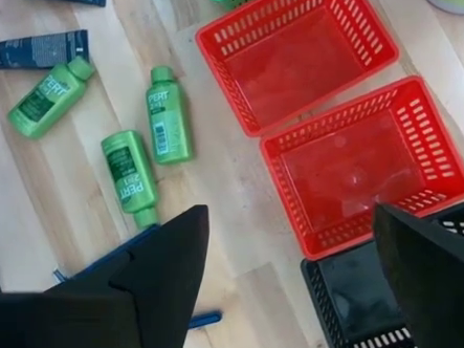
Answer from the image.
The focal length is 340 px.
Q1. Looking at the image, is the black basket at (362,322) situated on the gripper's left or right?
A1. right

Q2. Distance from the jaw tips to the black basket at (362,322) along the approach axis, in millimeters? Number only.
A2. 159

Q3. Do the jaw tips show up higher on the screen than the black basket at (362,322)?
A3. yes

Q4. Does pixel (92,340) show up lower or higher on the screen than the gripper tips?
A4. lower

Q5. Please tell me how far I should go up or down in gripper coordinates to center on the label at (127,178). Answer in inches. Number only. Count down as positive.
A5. 2.9

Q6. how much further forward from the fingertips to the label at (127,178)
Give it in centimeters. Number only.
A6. 21.2

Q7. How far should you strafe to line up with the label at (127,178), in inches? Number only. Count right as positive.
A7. -5.8

